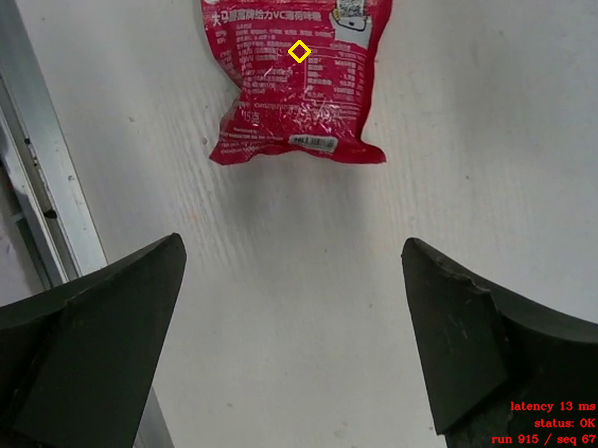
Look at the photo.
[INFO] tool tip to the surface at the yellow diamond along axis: 8 cm.
